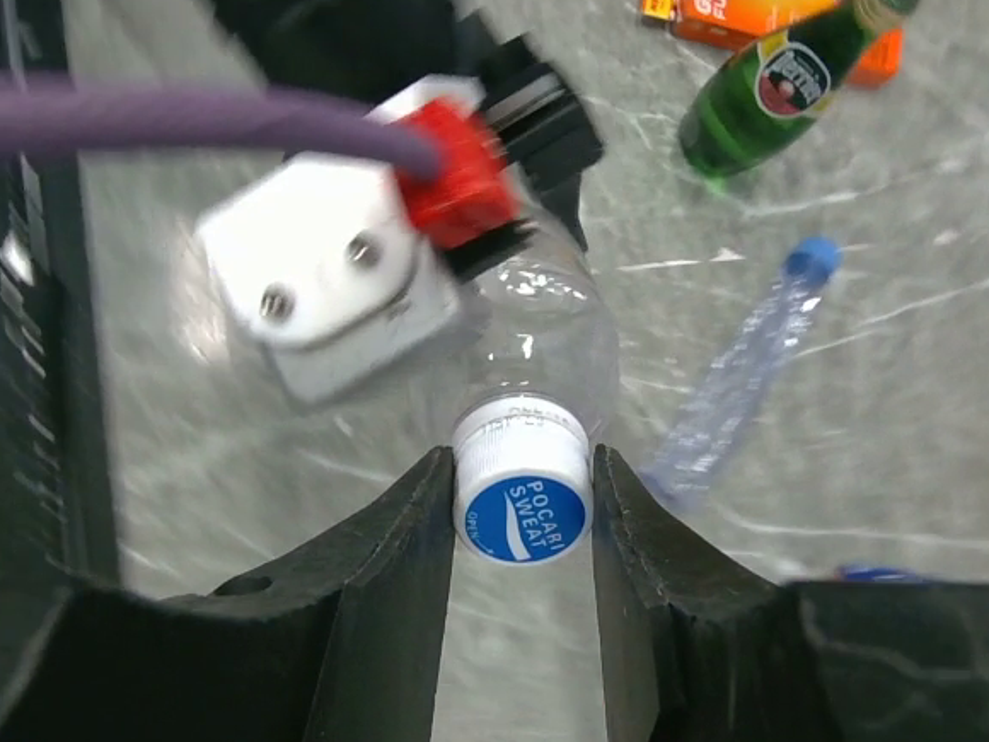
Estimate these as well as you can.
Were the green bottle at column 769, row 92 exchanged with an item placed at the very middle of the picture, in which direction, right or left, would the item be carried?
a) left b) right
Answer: b
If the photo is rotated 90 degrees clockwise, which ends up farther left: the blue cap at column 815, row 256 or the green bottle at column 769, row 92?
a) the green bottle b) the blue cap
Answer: b
